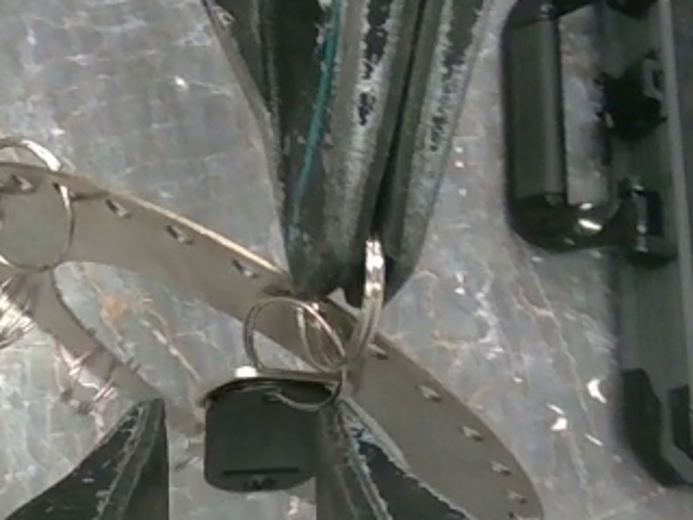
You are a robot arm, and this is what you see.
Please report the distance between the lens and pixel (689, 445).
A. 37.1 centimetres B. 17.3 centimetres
A.
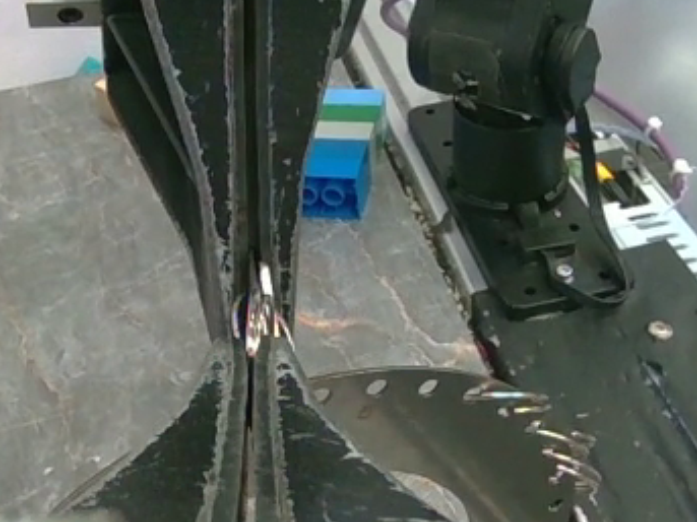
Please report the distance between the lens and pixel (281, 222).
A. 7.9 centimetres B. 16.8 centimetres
B.
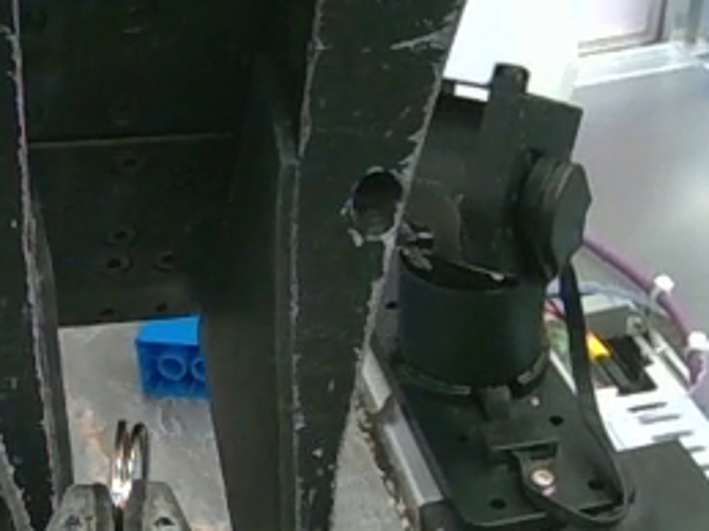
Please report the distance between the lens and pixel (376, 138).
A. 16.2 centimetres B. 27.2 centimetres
A.
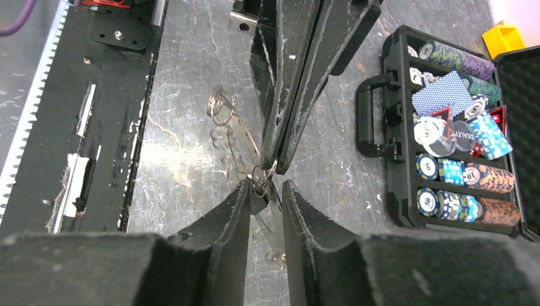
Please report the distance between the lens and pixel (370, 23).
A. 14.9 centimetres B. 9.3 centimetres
A.
